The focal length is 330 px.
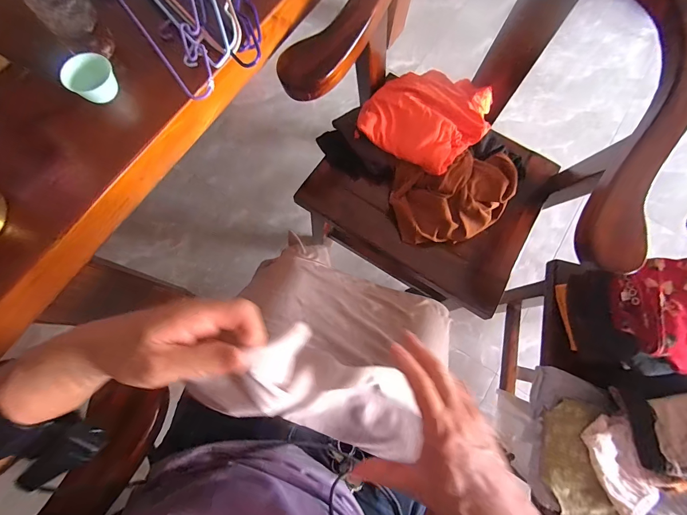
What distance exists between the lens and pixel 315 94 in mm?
559

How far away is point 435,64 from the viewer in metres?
1.389

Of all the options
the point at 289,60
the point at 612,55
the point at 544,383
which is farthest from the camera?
the point at 612,55

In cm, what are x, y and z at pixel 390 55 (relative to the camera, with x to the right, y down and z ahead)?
(19.2, -82.0, 135.3)

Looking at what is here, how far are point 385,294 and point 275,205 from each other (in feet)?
2.249

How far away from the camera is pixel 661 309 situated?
503 mm

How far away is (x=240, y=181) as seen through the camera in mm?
1122

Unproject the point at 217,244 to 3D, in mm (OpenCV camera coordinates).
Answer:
(-407, -41, 1073)

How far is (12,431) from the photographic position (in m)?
0.264

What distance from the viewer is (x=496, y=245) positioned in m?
0.725

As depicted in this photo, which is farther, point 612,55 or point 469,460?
point 612,55

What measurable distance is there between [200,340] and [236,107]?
114.7cm

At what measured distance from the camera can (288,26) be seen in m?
0.545

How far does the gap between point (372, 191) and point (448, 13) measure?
1.195 meters

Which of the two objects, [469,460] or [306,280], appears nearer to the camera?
[469,460]

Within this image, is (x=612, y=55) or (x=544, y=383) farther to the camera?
(x=612, y=55)

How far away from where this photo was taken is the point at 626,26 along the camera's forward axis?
142.5 cm

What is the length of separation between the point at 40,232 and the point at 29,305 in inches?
3.67

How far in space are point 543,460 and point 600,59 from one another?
1.718 metres

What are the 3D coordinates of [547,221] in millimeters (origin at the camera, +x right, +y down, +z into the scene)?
(735, -129, 1199)

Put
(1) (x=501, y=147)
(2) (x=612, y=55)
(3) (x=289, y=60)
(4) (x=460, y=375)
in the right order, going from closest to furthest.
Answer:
(3) (x=289, y=60) < (1) (x=501, y=147) < (4) (x=460, y=375) < (2) (x=612, y=55)

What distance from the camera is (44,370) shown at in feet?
0.855

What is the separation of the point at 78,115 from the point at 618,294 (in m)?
0.848
